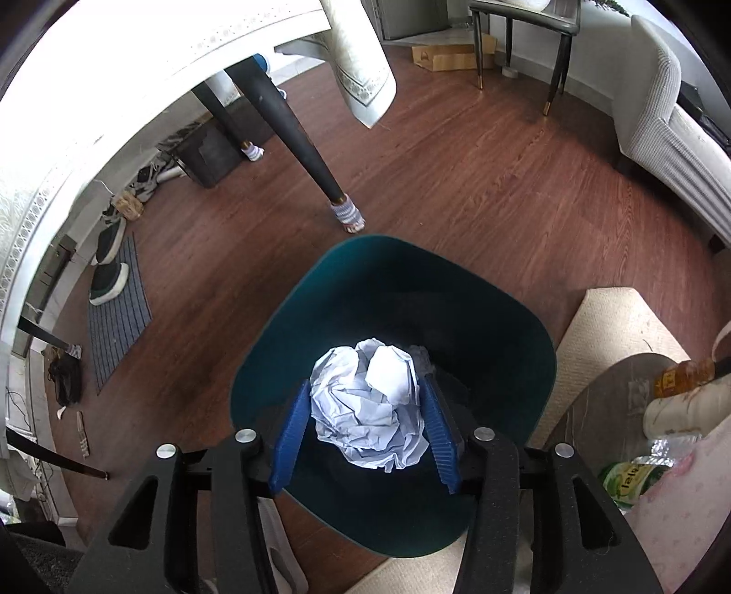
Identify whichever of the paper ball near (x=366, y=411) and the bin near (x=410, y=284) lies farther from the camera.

The bin

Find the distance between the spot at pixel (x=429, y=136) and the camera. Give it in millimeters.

729 mm

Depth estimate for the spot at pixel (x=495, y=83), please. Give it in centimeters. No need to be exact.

86 cm

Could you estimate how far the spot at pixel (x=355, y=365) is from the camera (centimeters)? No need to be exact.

11 cm

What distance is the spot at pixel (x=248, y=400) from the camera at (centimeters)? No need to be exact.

23 cm

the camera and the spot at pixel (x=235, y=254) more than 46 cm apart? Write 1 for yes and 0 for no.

1

